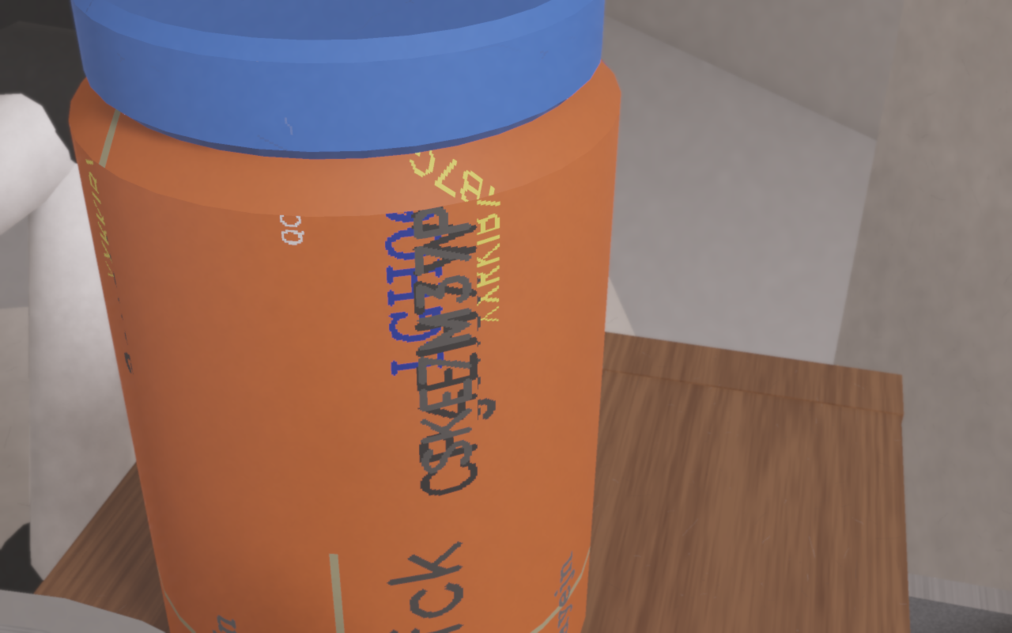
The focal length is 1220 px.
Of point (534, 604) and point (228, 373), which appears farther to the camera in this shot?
point (534, 604)

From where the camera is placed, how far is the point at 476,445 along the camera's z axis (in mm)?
171

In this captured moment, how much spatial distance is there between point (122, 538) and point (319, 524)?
0.097 m

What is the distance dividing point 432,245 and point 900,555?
147 mm

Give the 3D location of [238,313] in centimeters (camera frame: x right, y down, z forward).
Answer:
(-3.4, 0.0, 15.5)

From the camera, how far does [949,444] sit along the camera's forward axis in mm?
1294

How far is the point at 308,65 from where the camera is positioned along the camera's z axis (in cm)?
13.9

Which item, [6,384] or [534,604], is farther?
[6,384]

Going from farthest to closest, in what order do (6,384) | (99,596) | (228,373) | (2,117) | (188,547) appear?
(6,384) > (2,117) > (99,596) > (188,547) > (228,373)

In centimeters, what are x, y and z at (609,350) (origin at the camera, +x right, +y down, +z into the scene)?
(2.6, 0.9, 31.1)

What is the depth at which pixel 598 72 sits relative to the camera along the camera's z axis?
0.175m

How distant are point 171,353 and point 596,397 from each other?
68 millimetres

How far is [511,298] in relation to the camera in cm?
16.1

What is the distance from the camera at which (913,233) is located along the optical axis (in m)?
1.337

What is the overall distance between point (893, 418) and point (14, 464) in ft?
3.248

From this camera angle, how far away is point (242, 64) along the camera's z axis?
5.49 inches

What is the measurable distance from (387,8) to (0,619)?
0.290 feet

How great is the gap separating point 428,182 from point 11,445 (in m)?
1.093

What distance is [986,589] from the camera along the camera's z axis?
0.298 m

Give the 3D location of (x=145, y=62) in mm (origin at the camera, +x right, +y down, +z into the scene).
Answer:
(-43, -30, 145)

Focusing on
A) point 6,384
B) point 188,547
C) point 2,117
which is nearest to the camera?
point 188,547

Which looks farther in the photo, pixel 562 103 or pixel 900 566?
pixel 900 566

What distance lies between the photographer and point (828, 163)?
3.443 metres
